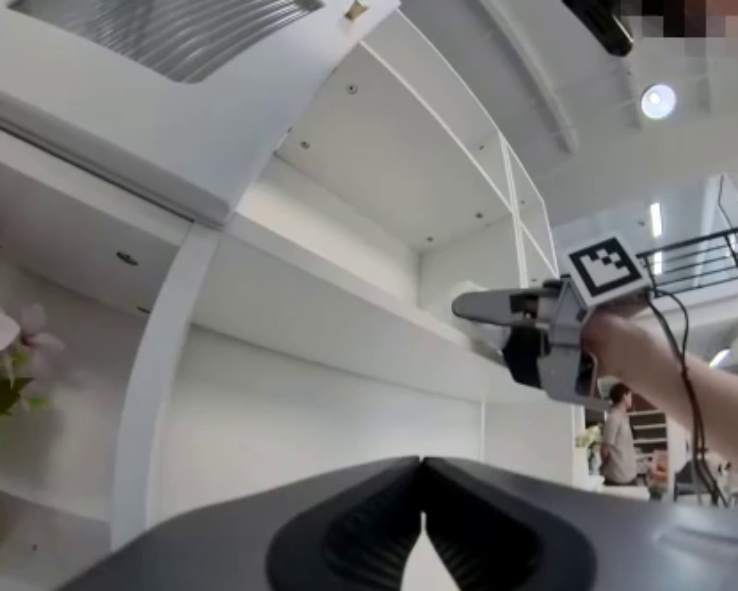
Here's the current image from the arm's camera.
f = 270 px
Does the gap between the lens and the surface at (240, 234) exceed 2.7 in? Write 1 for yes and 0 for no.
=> 1
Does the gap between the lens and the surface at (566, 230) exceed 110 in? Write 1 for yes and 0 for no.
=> 1
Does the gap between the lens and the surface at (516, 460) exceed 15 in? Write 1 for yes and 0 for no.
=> 1
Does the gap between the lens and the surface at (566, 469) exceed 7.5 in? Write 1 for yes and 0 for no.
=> 1
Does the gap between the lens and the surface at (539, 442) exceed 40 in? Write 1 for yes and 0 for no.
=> 0
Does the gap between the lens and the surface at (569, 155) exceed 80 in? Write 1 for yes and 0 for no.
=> 1
